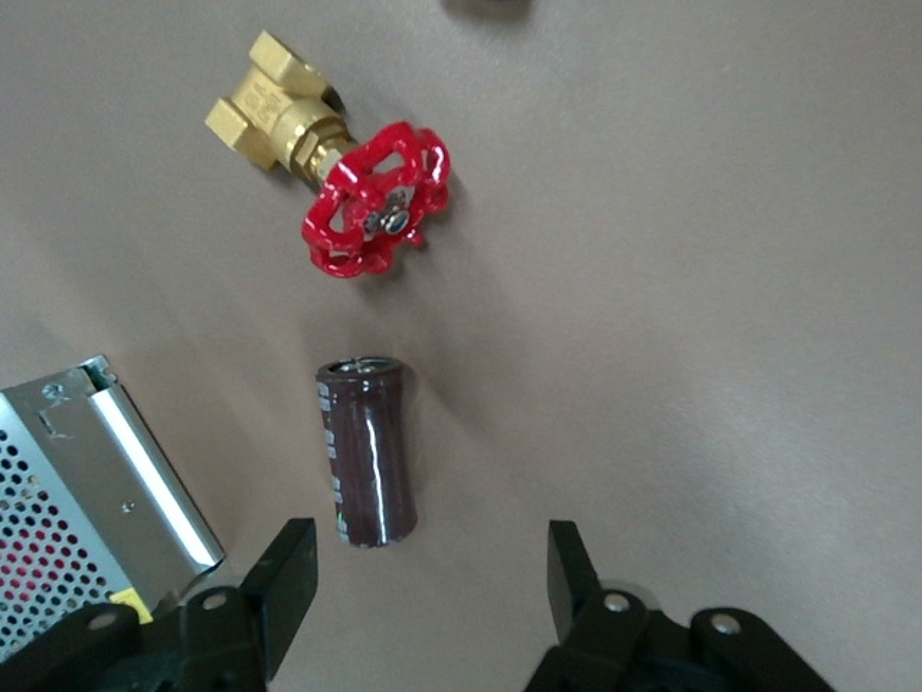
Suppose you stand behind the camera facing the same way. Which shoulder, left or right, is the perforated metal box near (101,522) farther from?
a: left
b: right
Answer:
b
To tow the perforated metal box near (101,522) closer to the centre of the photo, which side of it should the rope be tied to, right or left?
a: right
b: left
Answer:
a
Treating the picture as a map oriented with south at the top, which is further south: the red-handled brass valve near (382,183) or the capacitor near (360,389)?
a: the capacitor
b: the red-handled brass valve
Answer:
b
